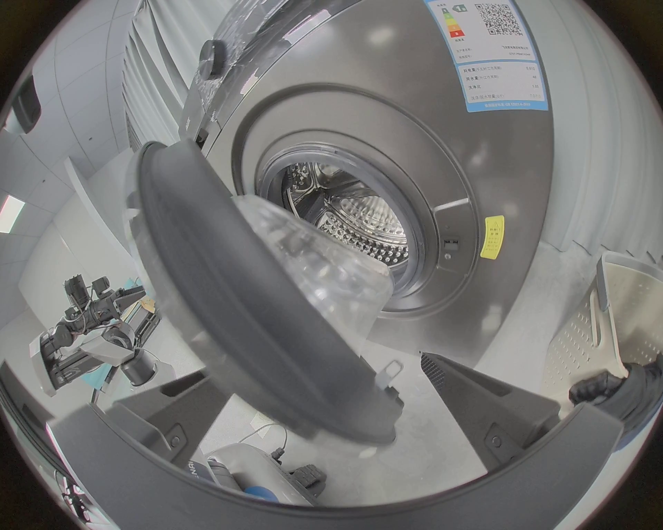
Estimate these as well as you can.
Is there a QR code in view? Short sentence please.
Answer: Yes, there is a QR code on a label at the top.
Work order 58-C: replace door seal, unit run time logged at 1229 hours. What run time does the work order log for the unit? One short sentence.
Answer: The logged run time is 1229 hours.
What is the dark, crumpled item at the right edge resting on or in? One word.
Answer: Basket
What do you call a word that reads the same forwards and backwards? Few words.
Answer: A palindrome
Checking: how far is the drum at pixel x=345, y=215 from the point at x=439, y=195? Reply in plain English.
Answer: 46.8 centimetres or so.
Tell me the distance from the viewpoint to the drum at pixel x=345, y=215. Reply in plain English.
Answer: I'd estimate 60.7 centimetres.
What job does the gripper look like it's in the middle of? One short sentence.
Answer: It seems to be opening or closing the door of a front-loading washing machine.
